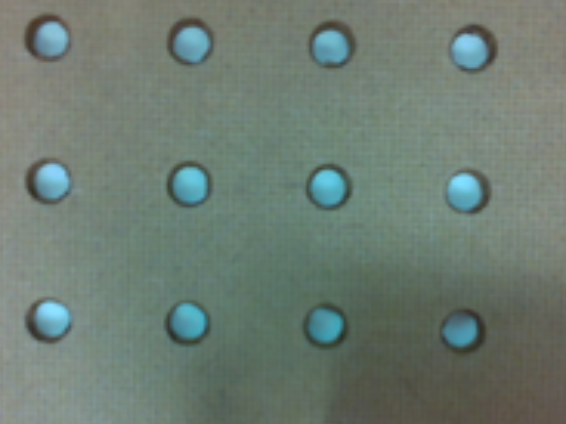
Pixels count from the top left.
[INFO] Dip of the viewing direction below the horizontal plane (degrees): 88 degrees
